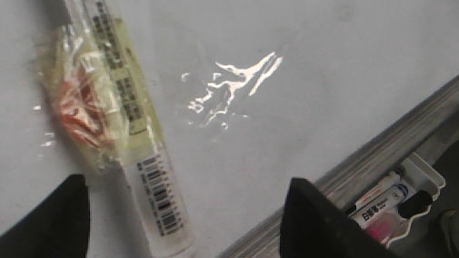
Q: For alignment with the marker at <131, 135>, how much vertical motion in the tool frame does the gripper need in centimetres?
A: 0.7 up
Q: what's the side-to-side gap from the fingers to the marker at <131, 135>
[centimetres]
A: 1.7 to the left
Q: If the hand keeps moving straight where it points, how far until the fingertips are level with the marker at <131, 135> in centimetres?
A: 2.8
